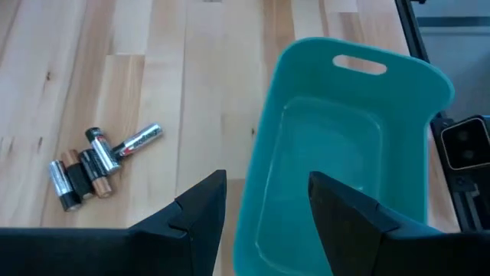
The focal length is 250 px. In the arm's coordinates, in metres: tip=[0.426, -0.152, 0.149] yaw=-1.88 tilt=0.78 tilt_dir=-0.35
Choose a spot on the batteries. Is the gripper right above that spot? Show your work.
Batteries: pixel (84, 164)
Going straight down, the gripper lands at: (253, 220)
Offset right in the picture ≈ -0.158 m
Offset up in the picture ≈ 0.048 m
Picture right, in the arm's axes = (cos(yaw), sin(yaw)) = (cos(-1.88), sin(-1.88)) = (-0.304, -0.953)
Picture up, in the arm's axes = (-sin(yaw), cos(yaw)) = (0.953, -0.304)
Move = offset right · picture right + offset up · picture up = -0.158 · (-0.304, -0.953) + 0.048 · (0.953, -0.304) = (0.094, 0.136) m
Target = tip + move = (0.426, -0.152) + (0.094, 0.136) = (0.520, -0.016) m
Length of the move = √(0.094² + 0.136²) = 0.165 m
Lined up (within 0.02 m)? 0.165 ≥ 0.02, so no
